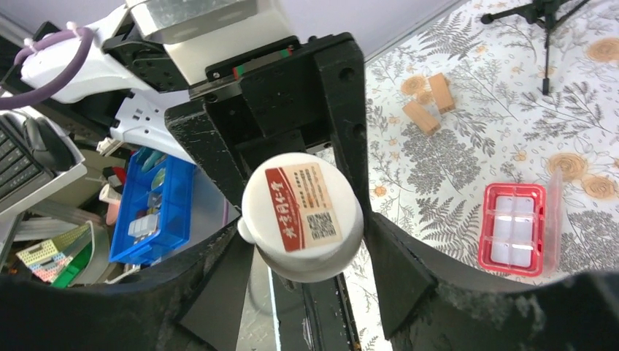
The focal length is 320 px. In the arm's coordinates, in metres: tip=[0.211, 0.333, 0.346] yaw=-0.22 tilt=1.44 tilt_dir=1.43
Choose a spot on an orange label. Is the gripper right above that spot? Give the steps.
Orange label: at (308, 224)
Going straight down, the gripper lands at: (461, 309)
Gap right in the image ≈ 0.019 m (as if seen from straight overhead; perspective puts the point's pixel left of the landing spot)
Gap up in the image ≈ -0.018 m (as if seen from straight overhead; perspective puts the point's pixel above the landing spot)
Image right, in the arm's axes = (cos(yaw), sin(yaw)) = (cos(-0.22), sin(-0.22)) = (0.976, -0.218)
Image up, in the arm's axes = (-sin(yaw), cos(yaw)) = (0.218, 0.976)
Move = gap right × image right + gap up × image up = 0.019 × (0.976, -0.218) + (-0.018) × (0.218, 0.976) = (0.015, -0.022) m
New position = tip + move = (0.211, 0.333) + (0.015, -0.022) = (0.226, 0.311) m
Length of the move = √(0.015² + (-0.022)²) = 0.027 m
Lined up (within 0.02 m)? 0.027 ≥ 0.02, so no
